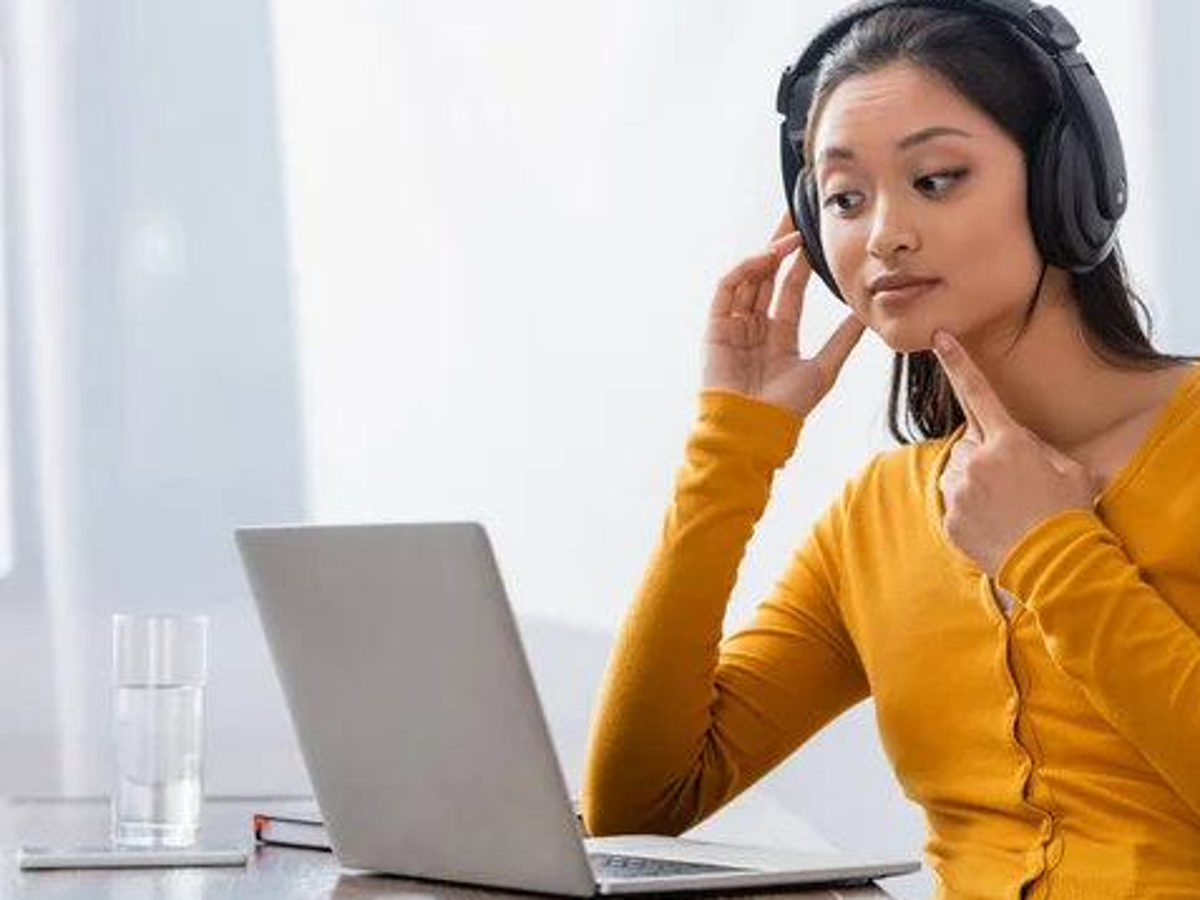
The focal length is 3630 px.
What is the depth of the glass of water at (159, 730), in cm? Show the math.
Endpoints: (159, 614), (159, 846)
Real size ≈ 15.1 cm
Size in pixels = 846 − 614 = 232 px
Distance = focal length × real size ÷ size in pixels = 3630 × 15.1 ÷ 232 = 236.3 cm
